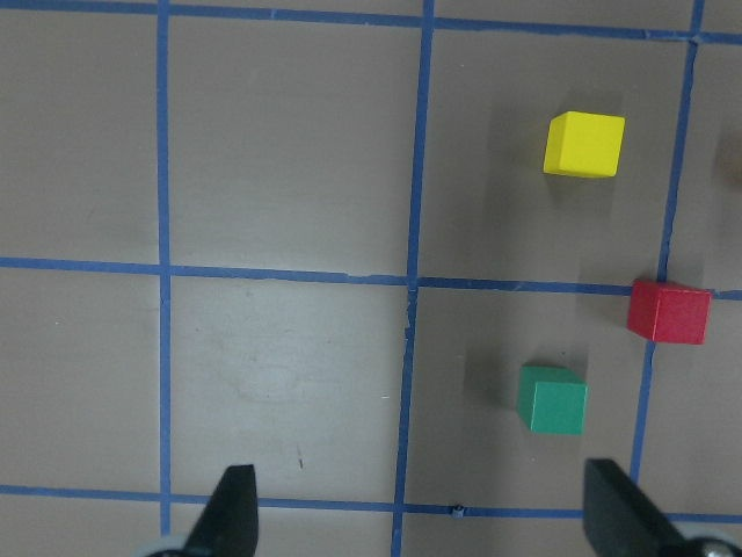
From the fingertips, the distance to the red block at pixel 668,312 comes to 40.1 centimetres.
